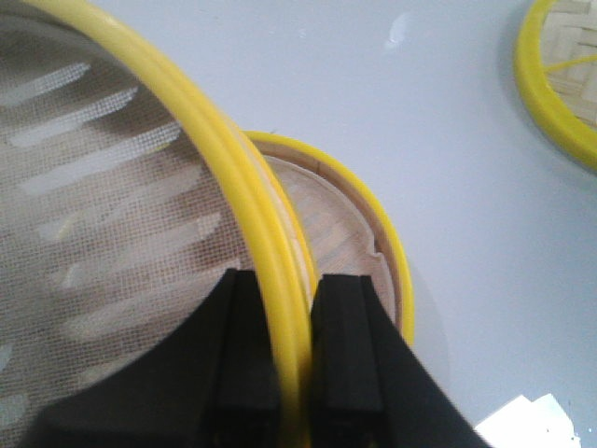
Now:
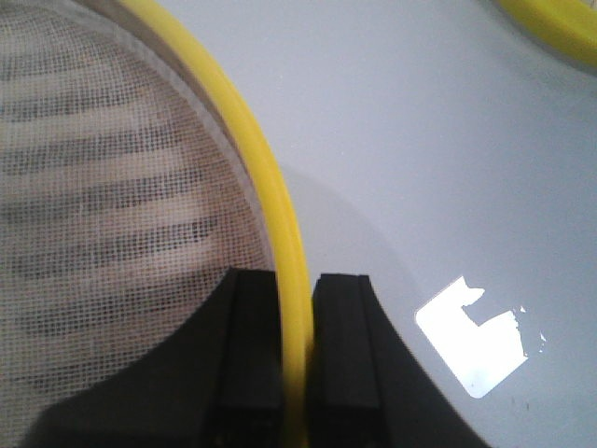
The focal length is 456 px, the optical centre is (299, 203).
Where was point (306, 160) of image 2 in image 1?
[407, 224]
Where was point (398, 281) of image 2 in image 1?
[469, 307]
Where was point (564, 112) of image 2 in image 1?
[582, 207]
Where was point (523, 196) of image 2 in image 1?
[555, 259]
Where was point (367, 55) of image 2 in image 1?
[447, 163]
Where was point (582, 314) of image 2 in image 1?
out of view
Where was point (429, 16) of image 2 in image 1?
[488, 142]
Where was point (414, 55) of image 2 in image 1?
[478, 165]
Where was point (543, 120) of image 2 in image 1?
[567, 212]
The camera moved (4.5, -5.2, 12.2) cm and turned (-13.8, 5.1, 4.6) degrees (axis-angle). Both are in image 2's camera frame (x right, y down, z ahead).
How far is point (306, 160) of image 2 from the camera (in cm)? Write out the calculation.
Same point in image 1: (407, 224)
Lens distortion: small
Corrected for the turn = (407, 224) rotated by (13.8, -5.1, -4.6) degrees = (363, 106)
Disparity in x = 363 - 306 = 57 px
Pixels from centre = 363 - 299 = 64 px
Depth = (focal length * move right - pixels from centre * move ahead) / disparity = (456 * 4.5 - 64 * 12.2) / 57 = (2052 - 780.8) / 57 = 1271.2 / 57 = 22.3 cm
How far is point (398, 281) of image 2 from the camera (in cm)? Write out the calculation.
Same point in image 1: (469, 307)
Lens distortion: small
Corrected for the turn = (469, 307) rotated by (13.8, -5.1, -4.6) degrees = (424, 183)
Disparity in y = 183 - 281 = -98 px
Pixels from centre = 183 - 203 = -20 px
Depth = (focal length * move down - pixels from centre * move ahead) / disparity = (456 * (-5.2) - (-20) * 12.2) / (-98) = (-2371.2 - (-244)) / (-98) = -2127.2 / (-98) = 21.7 cm
